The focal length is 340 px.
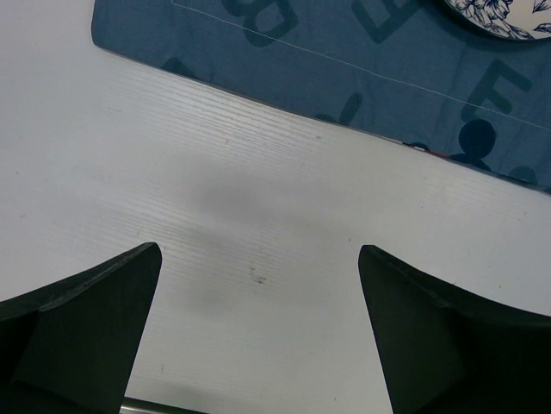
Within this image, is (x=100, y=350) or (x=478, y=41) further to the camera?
(x=478, y=41)

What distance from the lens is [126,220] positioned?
269mm

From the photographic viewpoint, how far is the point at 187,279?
0.28 metres

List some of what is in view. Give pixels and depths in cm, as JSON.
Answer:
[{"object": "white dinner table", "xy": [258, 216], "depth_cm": 28.0}]

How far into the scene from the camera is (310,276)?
295mm

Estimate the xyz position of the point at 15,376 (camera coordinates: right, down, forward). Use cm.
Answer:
(-5.1, 3.3, 6.6)

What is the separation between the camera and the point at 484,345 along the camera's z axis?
62 mm

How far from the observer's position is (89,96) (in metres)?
0.25

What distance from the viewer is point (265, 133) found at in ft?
0.88

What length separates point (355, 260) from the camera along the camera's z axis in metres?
0.30

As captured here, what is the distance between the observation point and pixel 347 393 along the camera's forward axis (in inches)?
12.59

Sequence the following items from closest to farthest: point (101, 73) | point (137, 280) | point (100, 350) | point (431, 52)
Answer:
point (100, 350)
point (137, 280)
point (101, 73)
point (431, 52)

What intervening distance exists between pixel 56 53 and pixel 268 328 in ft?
0.90

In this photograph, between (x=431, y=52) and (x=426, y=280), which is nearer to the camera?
(x=426, y=280)

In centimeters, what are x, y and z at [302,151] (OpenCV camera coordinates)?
(2.5, -5.0, 27.5)

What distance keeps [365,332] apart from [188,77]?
26.7cm

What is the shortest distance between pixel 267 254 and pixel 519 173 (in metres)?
0.24

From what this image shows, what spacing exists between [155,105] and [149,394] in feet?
0.81
